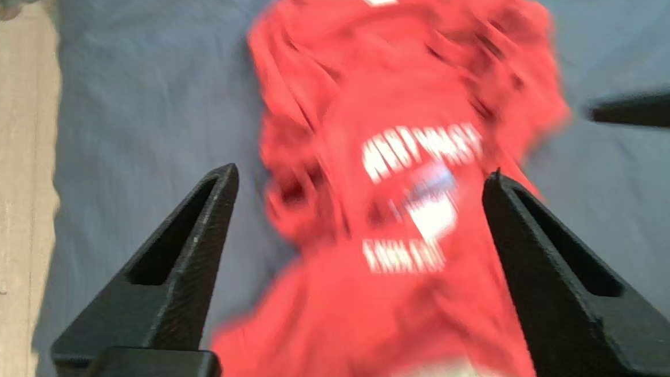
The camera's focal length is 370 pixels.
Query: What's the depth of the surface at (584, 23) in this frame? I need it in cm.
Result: Looks like 46.4 cm.
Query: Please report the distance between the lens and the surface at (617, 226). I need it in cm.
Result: About 40.7 cm.
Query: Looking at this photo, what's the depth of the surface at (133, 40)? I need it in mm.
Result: Somewhere near 324 mm.
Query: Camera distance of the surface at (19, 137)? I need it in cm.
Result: Somewhere near 86.7 cm.
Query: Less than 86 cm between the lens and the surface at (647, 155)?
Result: Yep.
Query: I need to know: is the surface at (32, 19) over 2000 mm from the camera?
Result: Nope.
